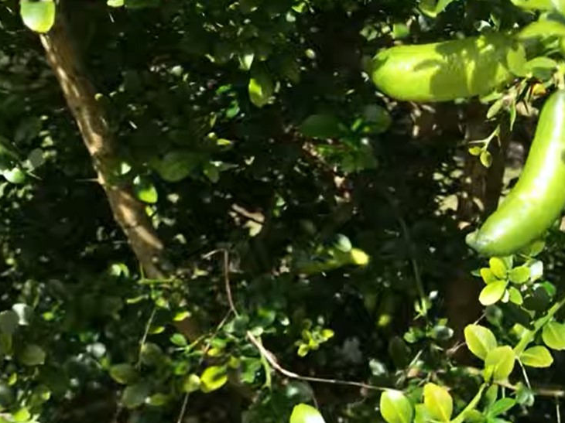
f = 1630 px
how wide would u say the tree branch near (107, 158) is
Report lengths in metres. roughly 0.010 metres
